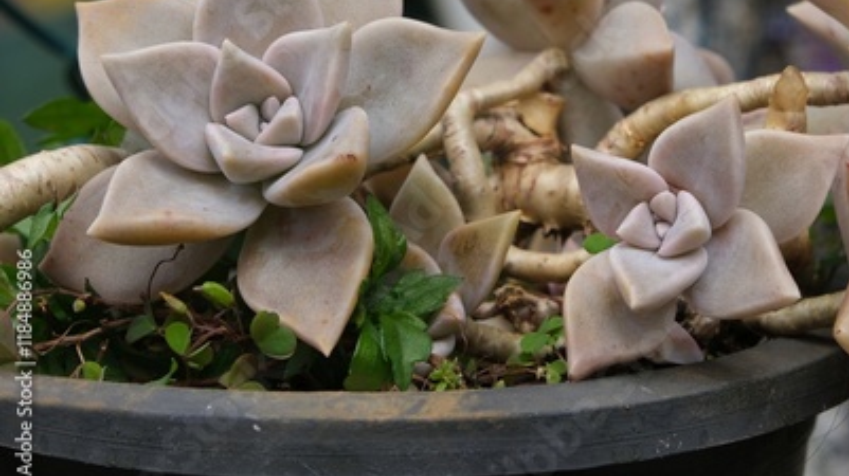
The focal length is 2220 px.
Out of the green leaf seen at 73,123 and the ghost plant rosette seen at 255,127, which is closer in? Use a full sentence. Of the ghost plant rosette seen at 255,127 and the green leaf seen at 73,123, the one nearer the lens is the ghost plant rosette.
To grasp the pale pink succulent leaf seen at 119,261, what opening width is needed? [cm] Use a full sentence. The breadth of the pale pink succulent leaf seen at 119,261 is about 2.8 centimeters.
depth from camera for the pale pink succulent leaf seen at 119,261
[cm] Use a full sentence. As far as I can tell, the pale pink succulent leaf seen at 119,261 is 46.7 centimeters from the camera.
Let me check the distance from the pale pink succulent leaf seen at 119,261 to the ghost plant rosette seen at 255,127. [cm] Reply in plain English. Straight-line distance, the pale pink succulent leaf seen at 119,261 to the ghost plant rosette seen at 255,127: 4.1 centimeters.
